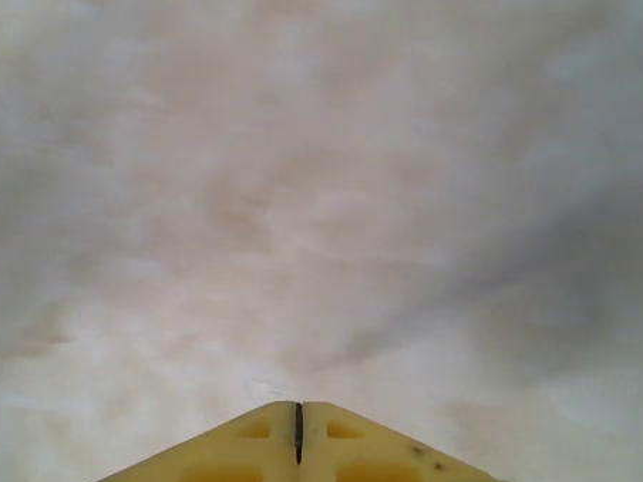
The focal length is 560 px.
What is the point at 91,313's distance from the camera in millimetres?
283

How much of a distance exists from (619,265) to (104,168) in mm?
238

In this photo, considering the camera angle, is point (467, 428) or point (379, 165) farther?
point (379, 165)

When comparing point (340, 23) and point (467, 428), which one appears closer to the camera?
point (467, 428)

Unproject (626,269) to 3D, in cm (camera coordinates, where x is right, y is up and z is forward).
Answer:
(7.8, -0.7, 14.7)

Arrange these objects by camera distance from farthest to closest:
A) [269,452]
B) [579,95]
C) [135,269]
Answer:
1. [135,269]
2. [579,95]
3. [269,452]

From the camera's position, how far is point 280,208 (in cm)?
21.5

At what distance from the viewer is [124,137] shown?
0.908 feet

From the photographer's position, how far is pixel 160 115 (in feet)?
0.857

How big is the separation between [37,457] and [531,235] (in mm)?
285

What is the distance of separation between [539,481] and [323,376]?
7.5cm

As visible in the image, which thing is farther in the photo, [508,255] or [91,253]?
[91,253]

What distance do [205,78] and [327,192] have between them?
0.287ft

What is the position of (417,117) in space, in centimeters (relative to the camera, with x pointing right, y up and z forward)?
(3.1, 4.1, 18.4)

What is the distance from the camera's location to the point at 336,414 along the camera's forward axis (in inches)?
3.36

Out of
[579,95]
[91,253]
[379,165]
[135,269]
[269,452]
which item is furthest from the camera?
[91,253]

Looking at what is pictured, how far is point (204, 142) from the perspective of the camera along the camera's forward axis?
9.53 inches

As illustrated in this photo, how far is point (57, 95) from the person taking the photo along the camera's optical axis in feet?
1.043

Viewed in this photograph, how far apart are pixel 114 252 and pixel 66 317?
5.4cm

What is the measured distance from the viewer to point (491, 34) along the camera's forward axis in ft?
0.560

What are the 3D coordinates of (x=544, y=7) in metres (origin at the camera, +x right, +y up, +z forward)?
(0.065, 0.068, 0.162)

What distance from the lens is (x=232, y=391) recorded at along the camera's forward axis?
223 mm

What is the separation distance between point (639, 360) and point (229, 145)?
16.4cm
